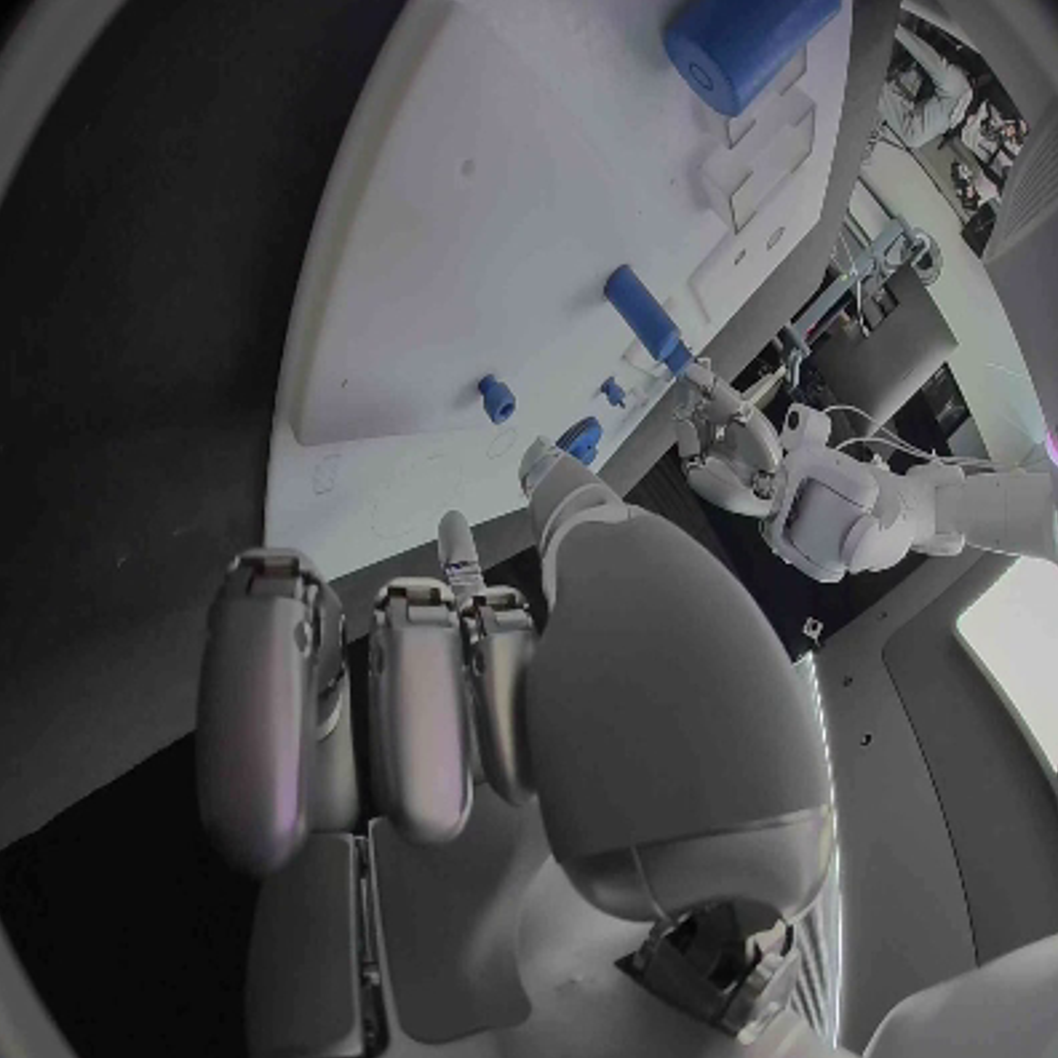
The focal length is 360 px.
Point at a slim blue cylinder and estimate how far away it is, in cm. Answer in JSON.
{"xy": [653, 324], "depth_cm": 13.6}
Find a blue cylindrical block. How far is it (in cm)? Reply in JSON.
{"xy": [495, 396], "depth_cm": 13.8}
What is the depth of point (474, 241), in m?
0.087
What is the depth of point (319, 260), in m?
0.069
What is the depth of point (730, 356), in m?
0.477
